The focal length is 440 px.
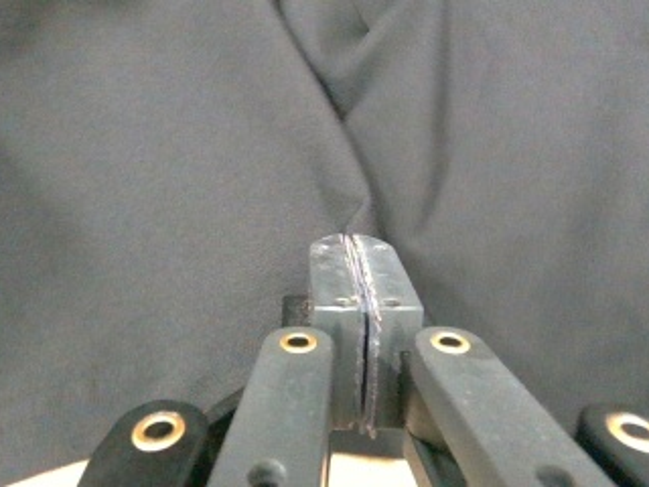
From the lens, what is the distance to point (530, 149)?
0.163m

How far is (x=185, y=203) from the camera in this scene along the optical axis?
0.555 feet

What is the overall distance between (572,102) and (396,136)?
67 mm

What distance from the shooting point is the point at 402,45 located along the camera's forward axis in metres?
0.184

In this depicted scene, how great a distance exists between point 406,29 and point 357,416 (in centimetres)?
16.2

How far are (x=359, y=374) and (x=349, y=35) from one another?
163 mm

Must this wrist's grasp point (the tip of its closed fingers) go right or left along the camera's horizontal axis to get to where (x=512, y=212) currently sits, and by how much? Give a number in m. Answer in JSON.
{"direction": "right", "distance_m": 0.059}

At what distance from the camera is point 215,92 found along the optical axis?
0.622 ft

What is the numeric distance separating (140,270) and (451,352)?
126mm

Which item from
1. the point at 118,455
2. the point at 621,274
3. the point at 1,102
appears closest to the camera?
the point at 118,455

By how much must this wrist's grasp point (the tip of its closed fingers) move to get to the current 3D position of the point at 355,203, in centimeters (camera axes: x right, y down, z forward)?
(0.6, -2.1, 4.7)

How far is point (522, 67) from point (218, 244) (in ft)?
0.452

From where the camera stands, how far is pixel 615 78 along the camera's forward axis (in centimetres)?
17.0

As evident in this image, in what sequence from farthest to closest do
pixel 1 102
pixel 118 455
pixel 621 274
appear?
pixel 1 102
pixel 621 274
pixel 118 455

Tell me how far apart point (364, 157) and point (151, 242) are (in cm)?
8.7

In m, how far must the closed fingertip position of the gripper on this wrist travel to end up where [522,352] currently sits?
0.054

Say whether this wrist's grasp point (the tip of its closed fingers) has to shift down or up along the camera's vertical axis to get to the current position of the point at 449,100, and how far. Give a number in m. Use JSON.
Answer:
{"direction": "up", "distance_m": 0.062}

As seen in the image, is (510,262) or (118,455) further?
(510,262)

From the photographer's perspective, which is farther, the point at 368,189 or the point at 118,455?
the point at 368,189

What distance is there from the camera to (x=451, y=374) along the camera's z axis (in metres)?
0.064

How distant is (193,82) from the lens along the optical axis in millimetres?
193

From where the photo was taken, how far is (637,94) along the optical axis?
16.7cm

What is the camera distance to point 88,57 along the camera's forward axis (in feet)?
0.666

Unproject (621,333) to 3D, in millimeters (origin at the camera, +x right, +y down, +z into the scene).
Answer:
(87, 27, 132)

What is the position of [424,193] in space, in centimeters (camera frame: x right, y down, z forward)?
(3.5, -1.8, 15.8)

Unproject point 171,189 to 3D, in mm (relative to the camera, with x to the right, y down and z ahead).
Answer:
(-60, -21, 172)

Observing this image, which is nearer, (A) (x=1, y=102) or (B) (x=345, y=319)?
(B) (x=345, y=319)
